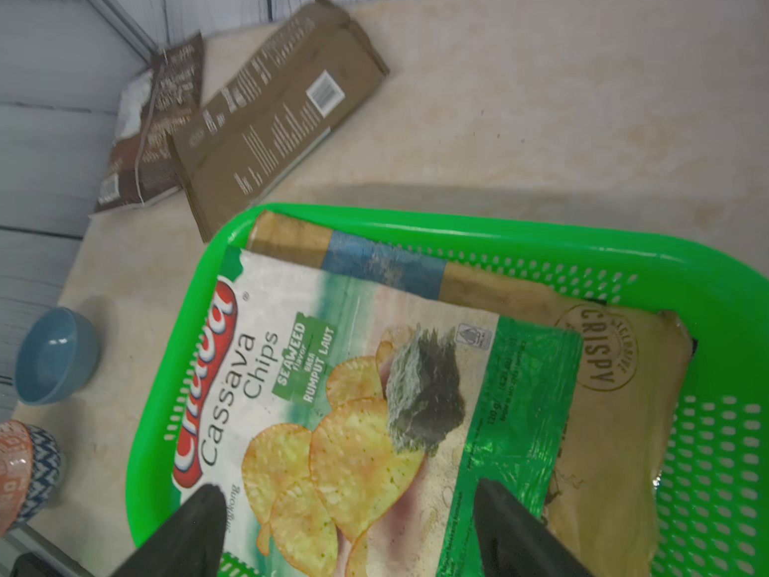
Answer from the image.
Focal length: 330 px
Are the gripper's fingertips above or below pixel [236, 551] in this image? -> In the image, the gripper's fingertips are above pixel [236, 551].
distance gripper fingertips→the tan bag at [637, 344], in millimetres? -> It measures 177 millimetres.
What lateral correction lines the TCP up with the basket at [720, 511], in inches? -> I'd say 6.9 inches to the right.
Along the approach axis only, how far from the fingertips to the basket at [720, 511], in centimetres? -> That'd be 3.9 centimetres.
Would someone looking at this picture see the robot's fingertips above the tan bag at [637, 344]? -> No.
